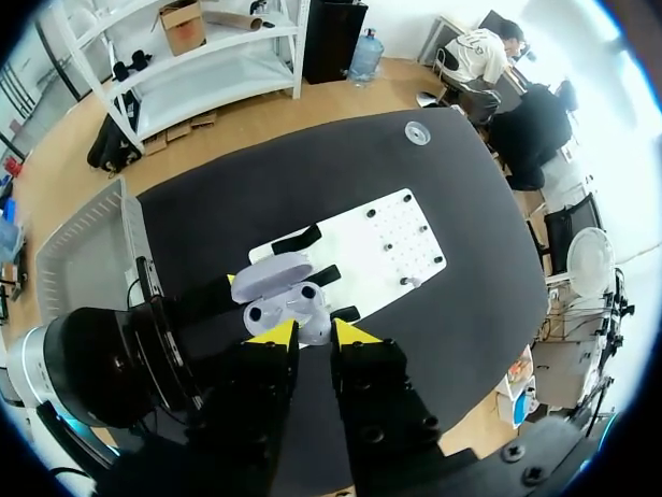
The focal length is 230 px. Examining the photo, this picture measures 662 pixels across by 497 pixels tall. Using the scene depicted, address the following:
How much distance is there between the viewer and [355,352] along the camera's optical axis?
0.099m

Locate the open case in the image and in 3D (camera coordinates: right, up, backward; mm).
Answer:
[284, 303], at (-27, -32, -128)

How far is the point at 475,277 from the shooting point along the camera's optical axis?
38.7 cm

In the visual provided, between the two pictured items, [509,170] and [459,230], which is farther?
[509,170]

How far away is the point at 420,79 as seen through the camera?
164.1 centimetres

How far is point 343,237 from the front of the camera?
0.347 meters

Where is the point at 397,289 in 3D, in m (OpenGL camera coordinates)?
(0.104, -0.065, -0.344)

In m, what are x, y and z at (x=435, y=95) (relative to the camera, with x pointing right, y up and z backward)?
(1.008, 1.426, -1.615)

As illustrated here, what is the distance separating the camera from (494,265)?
0.405 metres

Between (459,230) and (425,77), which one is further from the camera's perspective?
(425,77)

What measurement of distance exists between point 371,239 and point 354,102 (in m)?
1.454

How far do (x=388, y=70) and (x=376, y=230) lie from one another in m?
2.063

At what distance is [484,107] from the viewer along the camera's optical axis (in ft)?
3.946

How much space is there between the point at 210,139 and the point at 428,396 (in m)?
1.530

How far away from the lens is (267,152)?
365 millimetres

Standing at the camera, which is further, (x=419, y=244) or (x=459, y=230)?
(x=459, y=230)

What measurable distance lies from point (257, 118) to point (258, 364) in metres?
1.484

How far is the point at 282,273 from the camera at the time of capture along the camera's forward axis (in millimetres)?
120
